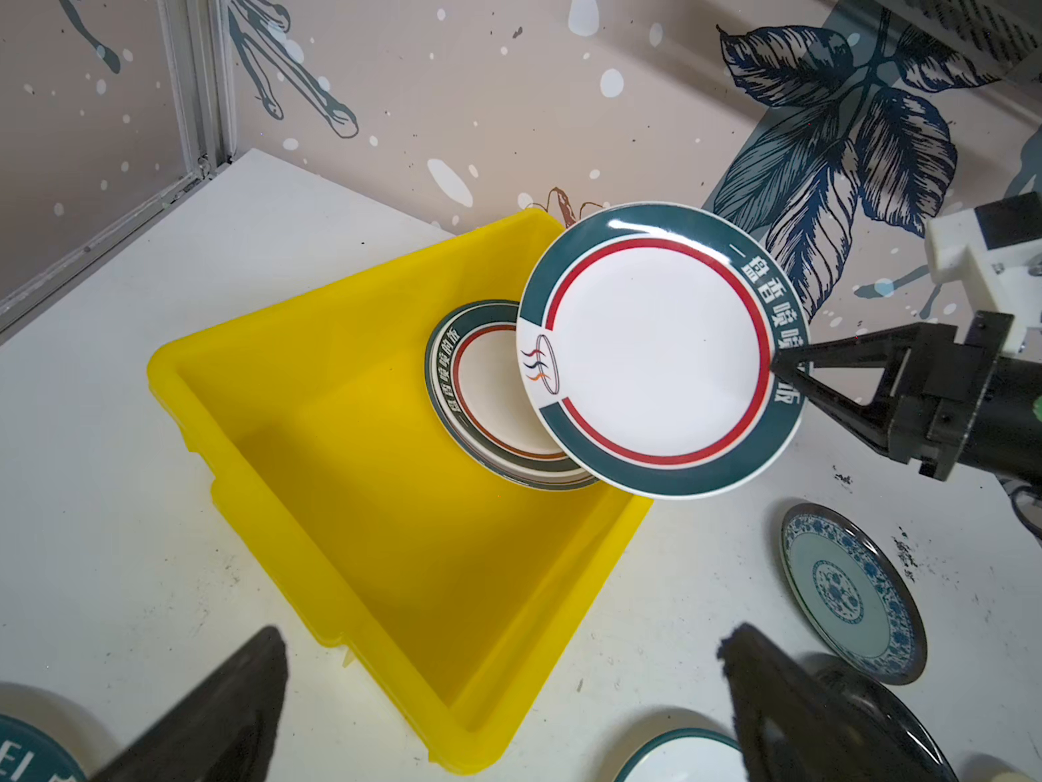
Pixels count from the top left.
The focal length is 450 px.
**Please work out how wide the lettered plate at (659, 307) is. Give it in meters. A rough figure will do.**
Approximately 0.18 m.

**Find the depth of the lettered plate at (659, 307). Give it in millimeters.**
Approximately 331 mm.

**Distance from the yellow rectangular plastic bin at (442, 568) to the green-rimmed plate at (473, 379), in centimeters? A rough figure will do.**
Approximately 15 cm.

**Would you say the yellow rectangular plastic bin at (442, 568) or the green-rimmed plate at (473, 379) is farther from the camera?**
The green-rimmed plate.

